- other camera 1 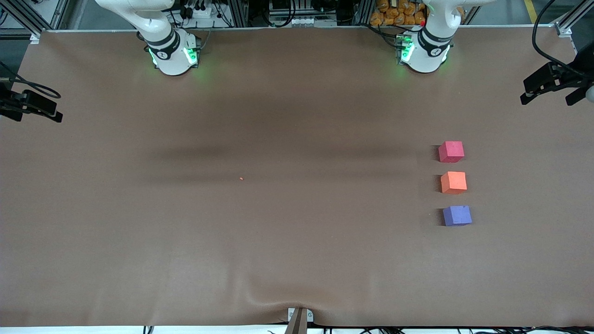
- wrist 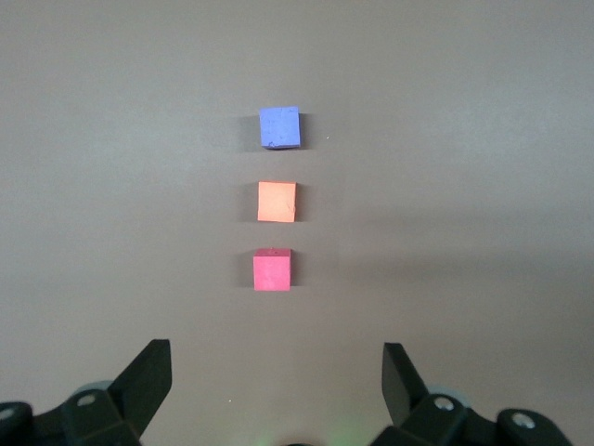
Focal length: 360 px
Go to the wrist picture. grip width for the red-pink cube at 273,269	64 millimetres
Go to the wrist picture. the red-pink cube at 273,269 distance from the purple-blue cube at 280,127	231 millimetres
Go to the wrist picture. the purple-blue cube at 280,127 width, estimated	63 millimetres
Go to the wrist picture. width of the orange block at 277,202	60 millimetres
